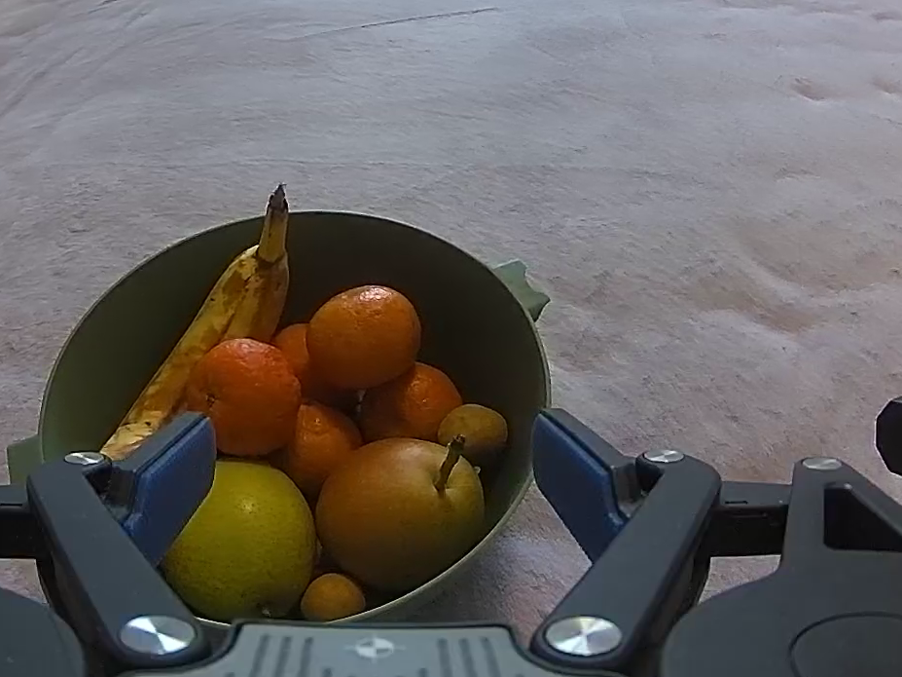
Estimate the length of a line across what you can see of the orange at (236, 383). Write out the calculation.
True size: about 4.7 cm
Opposite edges: (212, 350), (283, 446)
Apparent size = sqrt((283 - 212)^2 + (446 - 350)^2) = 119 px
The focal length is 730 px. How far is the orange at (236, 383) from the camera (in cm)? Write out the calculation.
Depth = focal length * true size / apparent size = 730 * 4.7 / 119 = 28.8 cm
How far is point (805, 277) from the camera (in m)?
0.384
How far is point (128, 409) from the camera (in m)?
0.305
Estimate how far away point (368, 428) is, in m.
0.309
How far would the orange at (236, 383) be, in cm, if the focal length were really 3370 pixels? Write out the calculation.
Depth = focal length * true size / apparent size = 3370 * 4.7 / 119 = 133.1 cm
